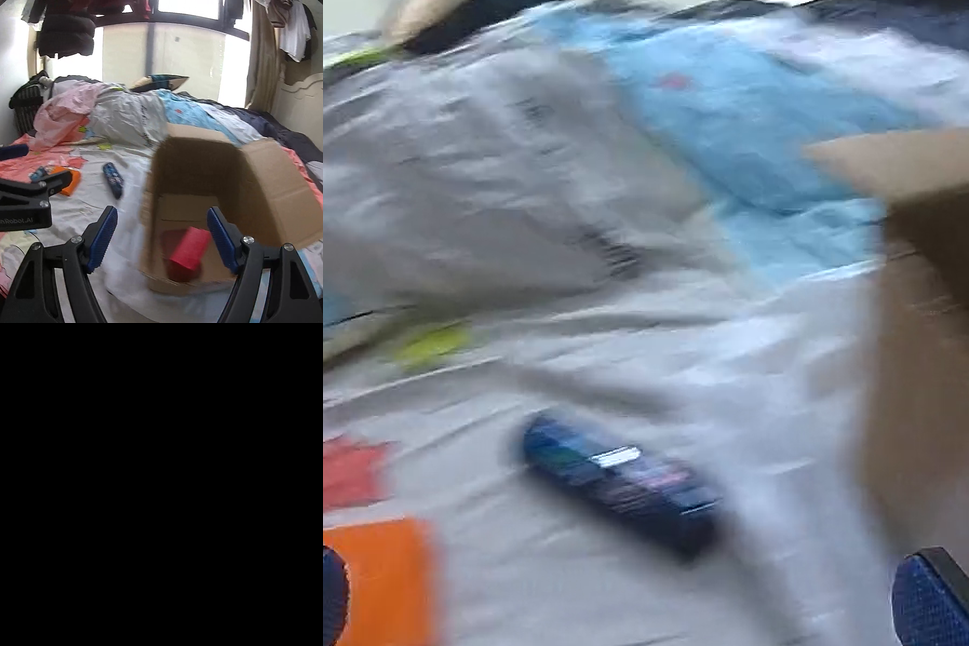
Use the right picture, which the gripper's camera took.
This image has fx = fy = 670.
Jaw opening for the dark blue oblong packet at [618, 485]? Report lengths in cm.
Looks like 4.4 cm.
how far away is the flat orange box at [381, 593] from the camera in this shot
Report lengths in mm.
The camera is 310 mm from the flat orange box at [381, 593].
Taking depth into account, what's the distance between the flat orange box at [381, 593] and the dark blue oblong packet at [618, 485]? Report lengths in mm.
~137 mm
